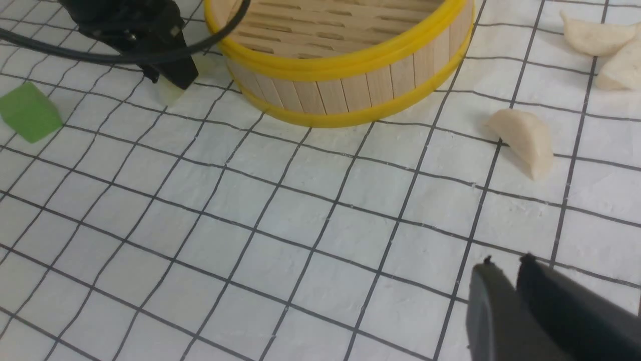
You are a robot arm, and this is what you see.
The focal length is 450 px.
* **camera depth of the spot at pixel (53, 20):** 55 centimetres
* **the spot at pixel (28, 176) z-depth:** 41 centimetres
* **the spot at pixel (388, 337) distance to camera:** 27 centimetres
